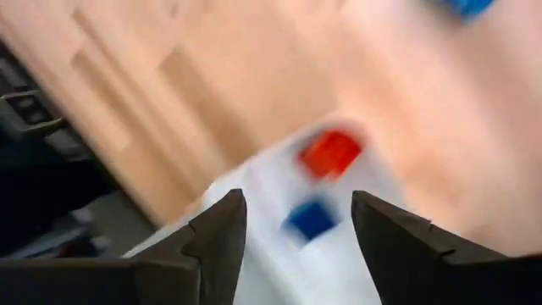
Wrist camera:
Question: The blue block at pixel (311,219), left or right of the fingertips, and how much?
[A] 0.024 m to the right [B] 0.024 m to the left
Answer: A

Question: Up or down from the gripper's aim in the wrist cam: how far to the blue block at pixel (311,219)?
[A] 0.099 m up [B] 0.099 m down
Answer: B

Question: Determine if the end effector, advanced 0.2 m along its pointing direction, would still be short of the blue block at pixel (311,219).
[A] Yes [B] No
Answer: B

